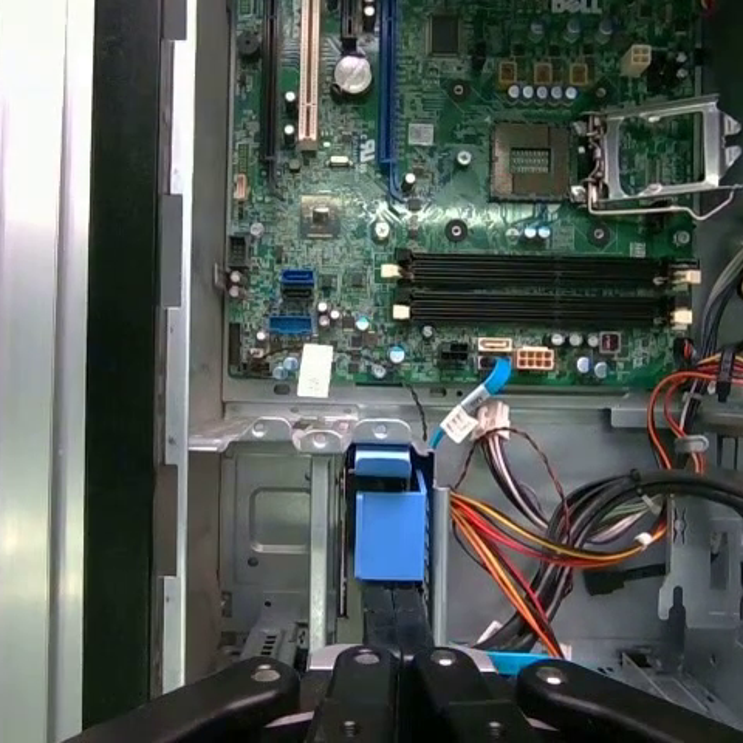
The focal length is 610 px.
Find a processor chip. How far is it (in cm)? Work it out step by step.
Position in the image: (530, 154)
Edge pixels: (493, 161), (569, 164)
Apparent size = sqrt((569 - 493)^2 + (164 - 161)^2) = 76 px
Actual size ≈ 3.9 cm
Depth = focal length * actual size / apparent size = 610 * 3.9 / 76 = 31.3 cm
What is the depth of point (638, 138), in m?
0.316
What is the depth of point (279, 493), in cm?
33.6
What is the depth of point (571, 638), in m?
0.332
